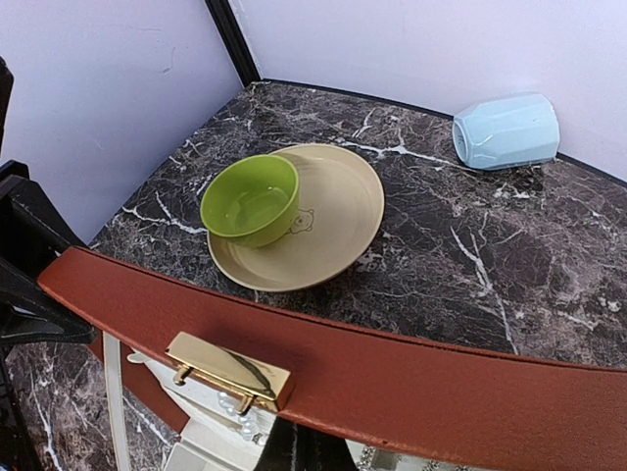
**Question:** As seen in the photo, which lies farther from the camera: the point at (437, 396) or the point at (200, 26)?
**Answer:** the point at (200, 26)

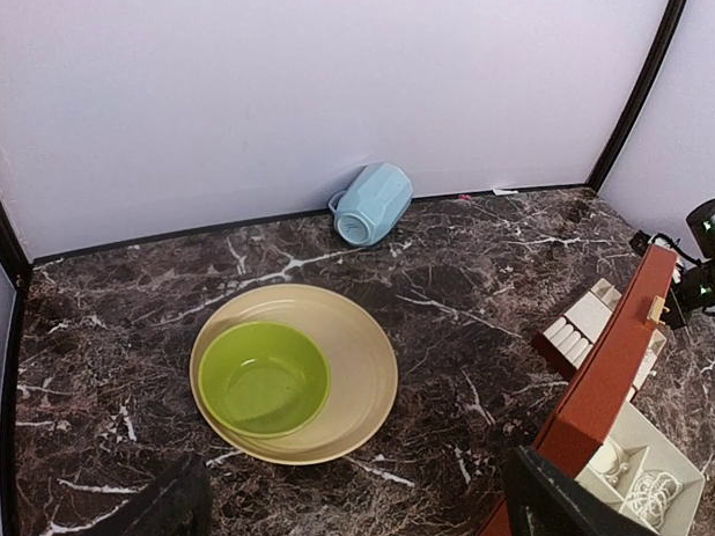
**Question:** As seen in the photo, which lies farther from the camera: the point at (430, 203) or the point at (509, 22)?
**Answer:** the point at (430, 203)

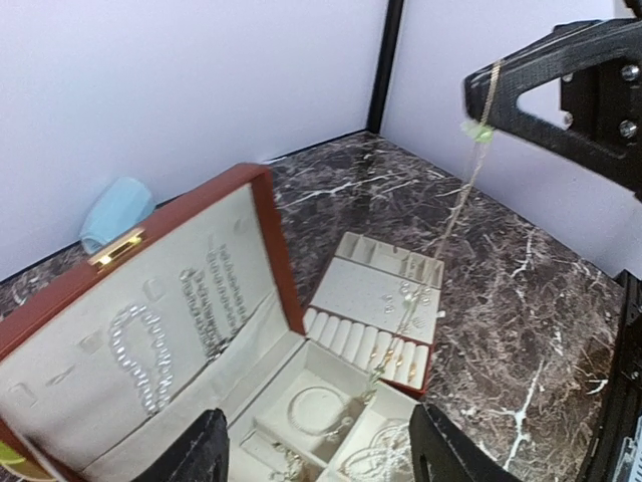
**Question:** As seen in the photo, which lies farther from the camera: the point at (550, 453) or the point at (518, 392)?
**Answer:** the point at (518, 392)

